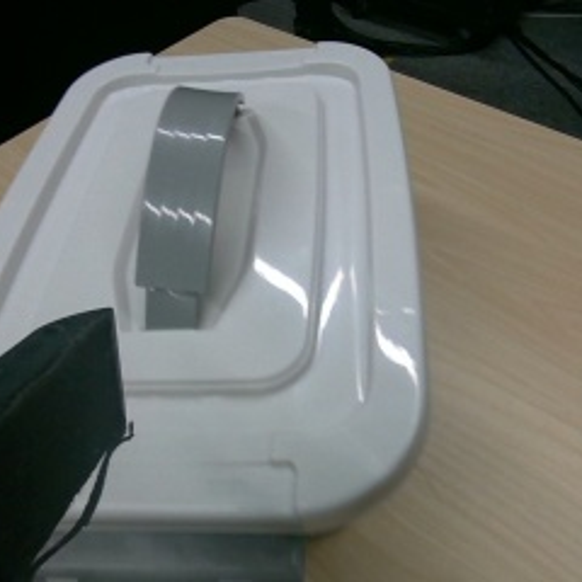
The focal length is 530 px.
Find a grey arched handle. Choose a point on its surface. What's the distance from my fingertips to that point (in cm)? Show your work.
Where the fingertips would meet: pixel (360, 321), depth ≈ 11.2 cm
Grey arched handle: pixel (197, 117), depth ≈ 21.0 cm
Ahead = object depth − fingertip depth = 21.0 − 11.2 = 9.8 cm
Right of the fingertips ≈ -5.7 cm
Down from the fingertips ≈ -7.6 cm
Total distance = √(ahead² + right² + down²) = √(9.8² + (-5.7)² + (-7.6)²) = 13.6 cm
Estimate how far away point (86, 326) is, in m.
0.08
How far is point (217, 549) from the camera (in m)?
0.26
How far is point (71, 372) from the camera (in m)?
0.07
